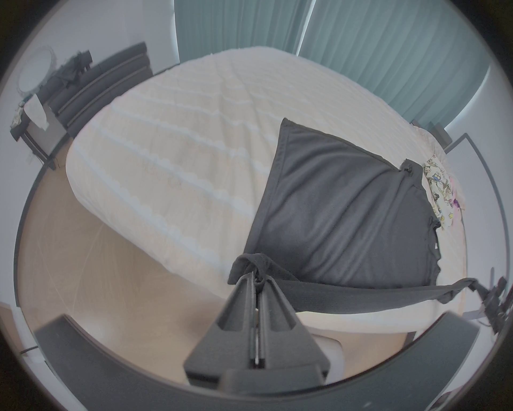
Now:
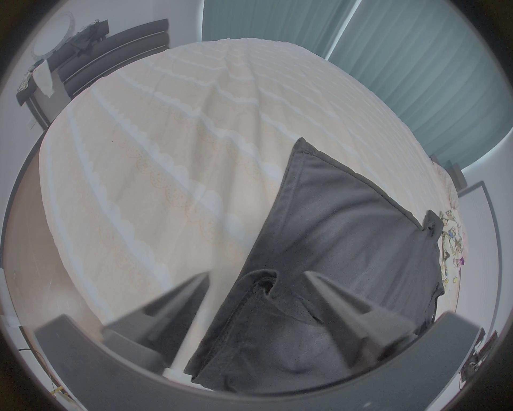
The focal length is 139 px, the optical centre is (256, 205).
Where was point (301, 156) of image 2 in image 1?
[286, 128]
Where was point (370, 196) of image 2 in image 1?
[338, 145]
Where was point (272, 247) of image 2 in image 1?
[280, 171]
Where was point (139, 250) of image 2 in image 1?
[202, 185]
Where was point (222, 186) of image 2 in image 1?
[245, 147]
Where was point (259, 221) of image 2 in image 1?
[270, 162]
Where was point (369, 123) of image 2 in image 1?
[337, 102]
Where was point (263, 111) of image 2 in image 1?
[256, 106]
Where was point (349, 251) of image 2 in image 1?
[329, 174]
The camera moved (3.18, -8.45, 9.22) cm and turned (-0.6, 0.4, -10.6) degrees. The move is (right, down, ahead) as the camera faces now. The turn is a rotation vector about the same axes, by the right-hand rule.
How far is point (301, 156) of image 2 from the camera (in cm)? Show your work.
In image 1: (286, 128)
Lens distortion: too large to triangulate
Depth ≈ 16.5 cm
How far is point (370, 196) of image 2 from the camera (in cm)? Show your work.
In image 1: (338, 145)
Lens distortion: too large to triangulate
Depth ≈ 17.3 cm
